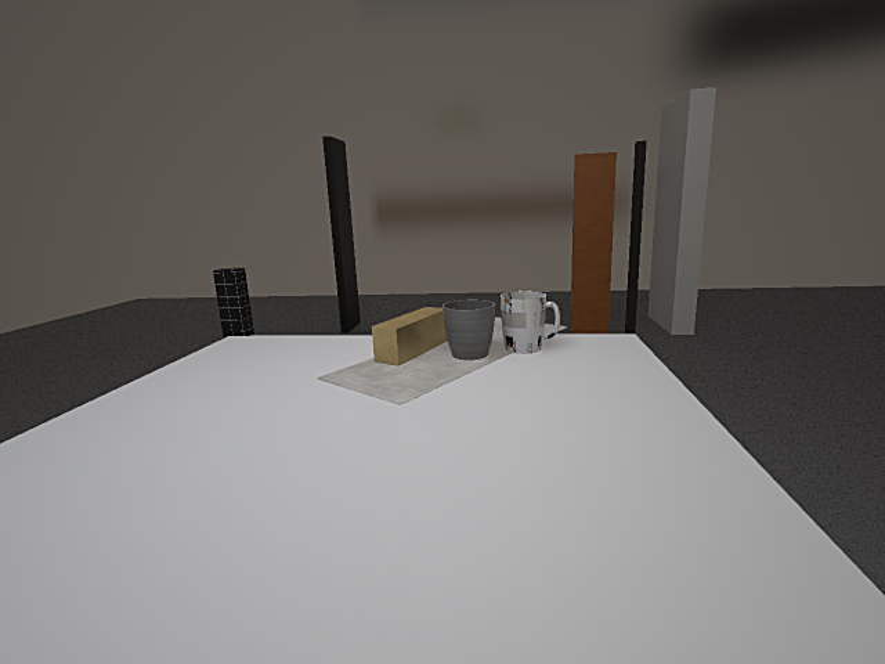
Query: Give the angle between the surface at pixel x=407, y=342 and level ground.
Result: 90 degrees
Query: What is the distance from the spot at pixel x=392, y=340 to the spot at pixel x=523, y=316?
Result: 25 centimeters
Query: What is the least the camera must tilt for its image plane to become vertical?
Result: 14 degrees
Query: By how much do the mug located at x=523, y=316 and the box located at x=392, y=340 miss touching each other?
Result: 12 centimeters
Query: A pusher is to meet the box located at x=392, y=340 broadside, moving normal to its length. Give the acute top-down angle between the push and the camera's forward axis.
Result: 60 degrees
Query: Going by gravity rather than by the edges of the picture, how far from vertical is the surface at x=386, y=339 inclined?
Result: 0 degrees
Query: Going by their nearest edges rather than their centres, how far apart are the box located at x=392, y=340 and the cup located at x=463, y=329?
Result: 4 centimeters
